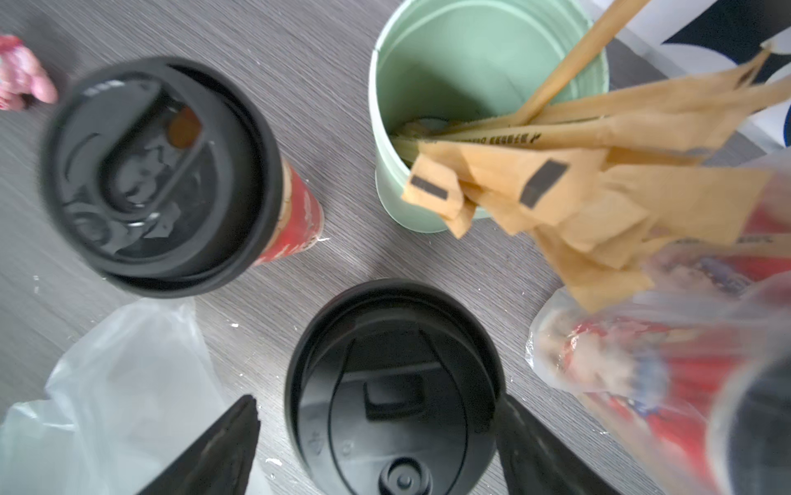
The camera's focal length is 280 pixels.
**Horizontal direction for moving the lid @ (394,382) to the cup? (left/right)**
left

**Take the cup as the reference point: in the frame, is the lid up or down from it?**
down

